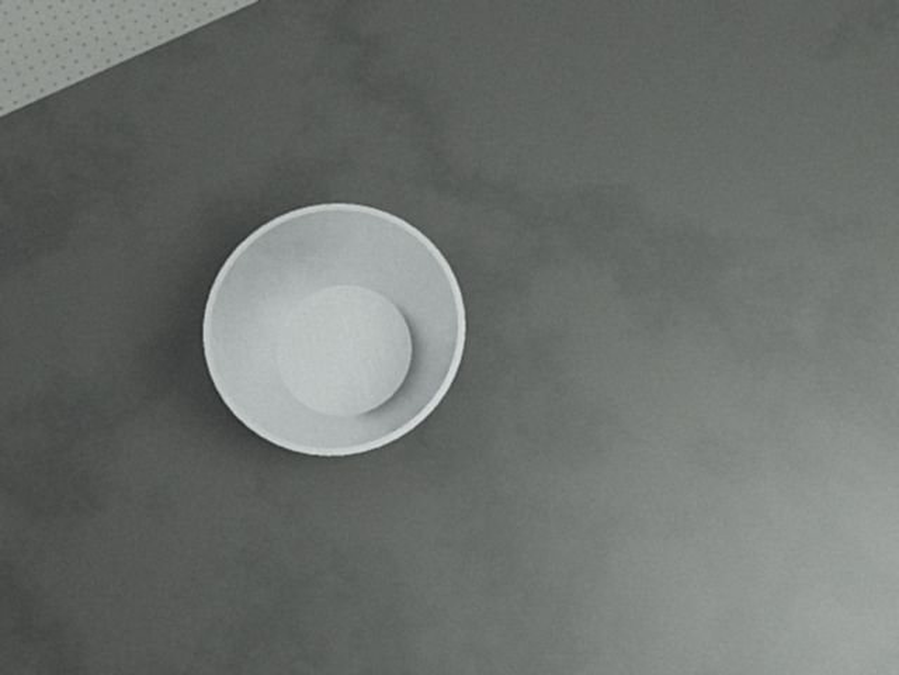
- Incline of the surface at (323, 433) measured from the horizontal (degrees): 62
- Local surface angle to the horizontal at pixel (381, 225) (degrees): 65
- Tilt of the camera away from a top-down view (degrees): 15
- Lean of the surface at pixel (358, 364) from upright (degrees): 90
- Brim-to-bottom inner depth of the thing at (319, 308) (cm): 3.4
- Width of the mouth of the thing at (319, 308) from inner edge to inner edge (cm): 8.6
